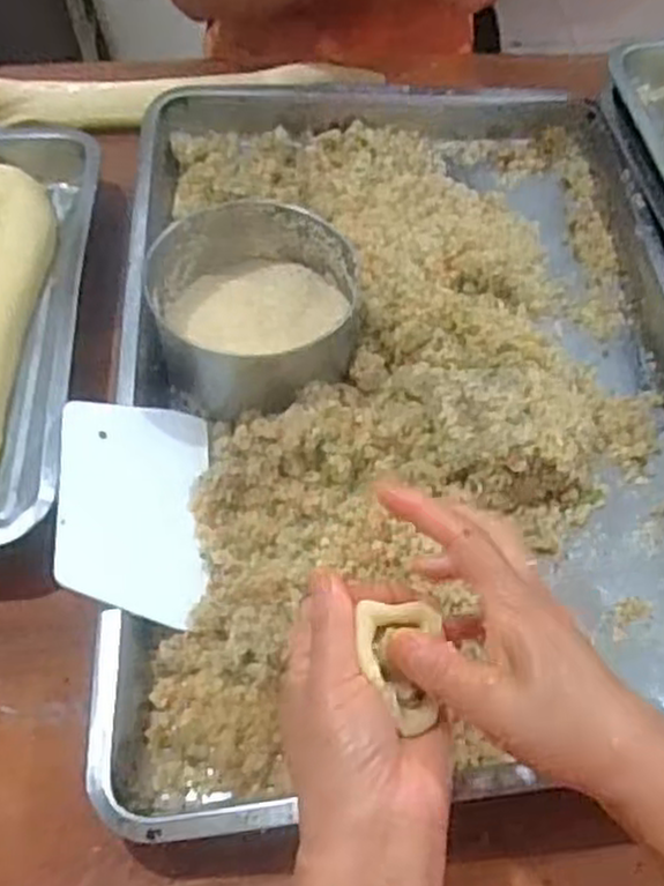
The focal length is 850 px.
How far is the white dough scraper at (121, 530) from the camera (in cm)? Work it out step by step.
Edges: (132, 406), (132, 615)
Real size ≈ 12.8 cm
Size in pixels = 615 − 406 = 209 px
Depth = focal length × real size ÷ size in pixels = 850 × 12.8 ÷ 209 = 52.1 cm
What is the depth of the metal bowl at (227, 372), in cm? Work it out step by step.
Edges: (237, 201), (237, 419)
Real size ≈ 15.0 cm
Size in pixels = 419 − 201 = 218 px
Depth = focal length × real size ÷ size in pixels = 850 × 15.0 ÷ 218 = 58.5 cm
